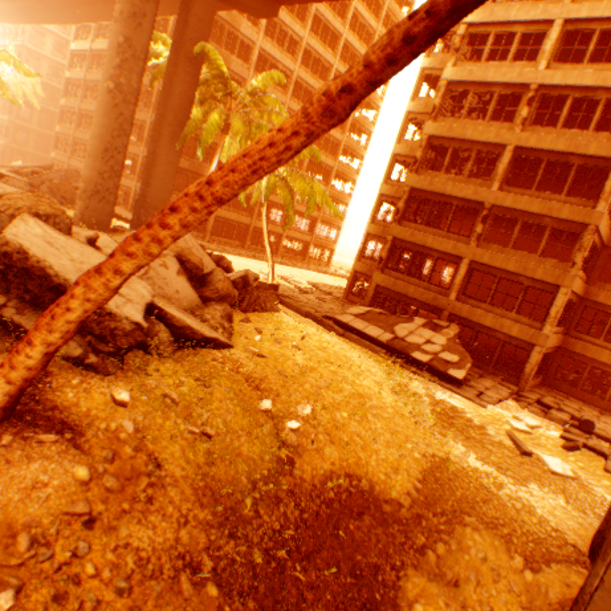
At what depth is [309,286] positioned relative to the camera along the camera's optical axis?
115 feet

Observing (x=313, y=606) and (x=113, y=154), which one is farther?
(x=113, y=154)

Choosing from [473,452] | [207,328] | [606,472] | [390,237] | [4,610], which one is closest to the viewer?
[4,610]

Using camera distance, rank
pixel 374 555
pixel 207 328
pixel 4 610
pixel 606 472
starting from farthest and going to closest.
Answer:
1. pixel 606 472
2. pixel 207 328
3. pixel 374 555
4. pixel 4 610

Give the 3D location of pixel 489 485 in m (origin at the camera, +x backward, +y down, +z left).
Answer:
(-11.39, 4.98, -5.08)

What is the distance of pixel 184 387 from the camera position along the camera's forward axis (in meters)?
8.04

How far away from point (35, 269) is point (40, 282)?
23cm

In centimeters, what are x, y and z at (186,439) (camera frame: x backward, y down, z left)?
(-730, 232, 205)

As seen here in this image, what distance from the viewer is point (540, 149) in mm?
20733

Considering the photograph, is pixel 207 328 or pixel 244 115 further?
pixel 244 115

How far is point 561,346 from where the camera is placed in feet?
78.5

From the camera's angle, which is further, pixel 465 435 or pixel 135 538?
pixel 465 435

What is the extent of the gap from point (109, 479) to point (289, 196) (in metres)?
17.2

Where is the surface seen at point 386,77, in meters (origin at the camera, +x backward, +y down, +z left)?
(-3.47, -1.83, -0.66)

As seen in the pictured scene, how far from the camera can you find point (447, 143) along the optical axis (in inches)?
942

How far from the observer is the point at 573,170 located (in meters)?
20.0

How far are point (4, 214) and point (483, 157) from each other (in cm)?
2514

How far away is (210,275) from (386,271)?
1439 cm

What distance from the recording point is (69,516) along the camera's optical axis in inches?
210

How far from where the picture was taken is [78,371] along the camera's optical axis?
6.99 m

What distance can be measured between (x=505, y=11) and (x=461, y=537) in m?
25.1

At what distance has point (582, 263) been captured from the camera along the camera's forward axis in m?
20.9

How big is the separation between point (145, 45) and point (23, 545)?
21.9 metres
